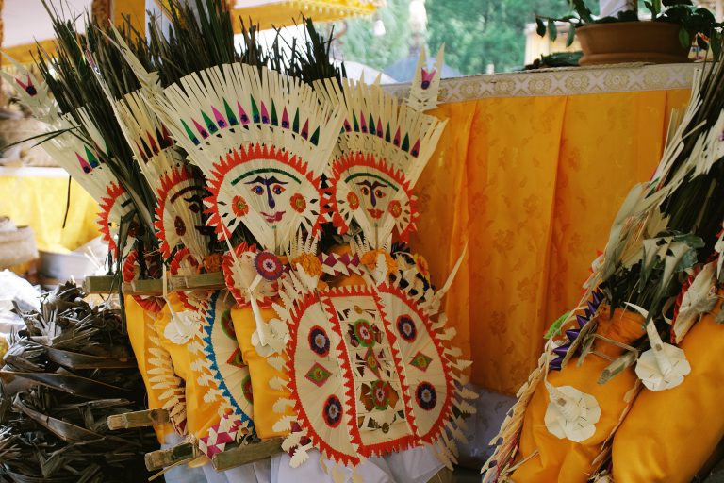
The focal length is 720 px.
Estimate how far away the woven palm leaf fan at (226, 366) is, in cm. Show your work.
Edges: (210, 292), (225, 451)
True size ≈ 35.7 cm
Size in the image = √((225 − 210)² + (451 − 292)²) = 160 px
Distance from the camera = focal length × true size / size in the image = 720 × 35.7 / 160 = 160.7 cm
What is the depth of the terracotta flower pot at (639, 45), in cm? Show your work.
Edges: (582, 52), (688, 49)
True size ≈ 27.4 cm
Size in the image = √((688 − 582)² + (52 − 49)²) = 106 px
Distance from the camera = focal length × true size / size in the image = 720 × 27.4 / 106 = 186.1 cm
